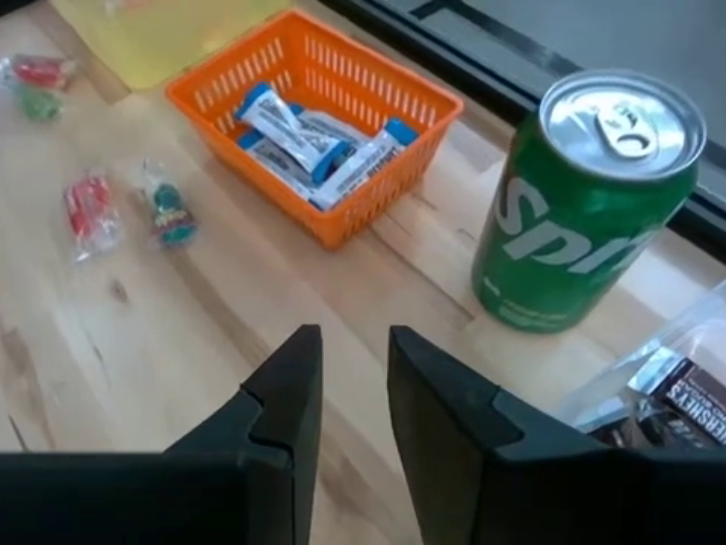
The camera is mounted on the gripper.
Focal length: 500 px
**Which one is deeper in the image, the orange basket at <325, 73> or the green soda can at <598, 180>?**
orange basket

**Can the hand, opened 10 cm, get around the green soda can at <598, 180>?**
yep

**What's the end-to-end length of the green soda can at <598, 180>? I need it in centimeters. Digits only.**
12.2

**Determine the distance from the green soda can at <598, 180> to the orange basket at <325, 73>. I need it in centimeters. Digits only.**
22.9

